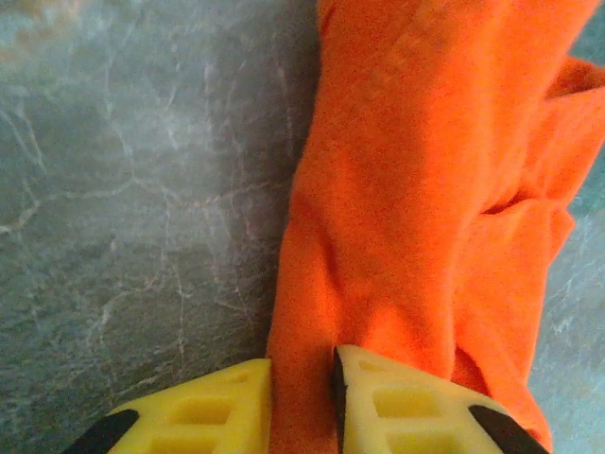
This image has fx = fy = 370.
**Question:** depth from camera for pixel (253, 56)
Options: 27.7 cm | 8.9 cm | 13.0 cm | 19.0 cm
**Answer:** 8.9 cm

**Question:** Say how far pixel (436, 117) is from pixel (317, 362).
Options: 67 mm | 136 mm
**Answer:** 67 mm

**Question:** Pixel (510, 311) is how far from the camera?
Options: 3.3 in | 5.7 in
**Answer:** 5.7 in

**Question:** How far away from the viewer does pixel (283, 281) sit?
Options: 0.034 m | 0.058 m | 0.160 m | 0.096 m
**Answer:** 0.096 m

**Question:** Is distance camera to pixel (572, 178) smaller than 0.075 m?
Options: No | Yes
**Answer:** No

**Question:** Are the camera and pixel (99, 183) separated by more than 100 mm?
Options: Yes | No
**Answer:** No

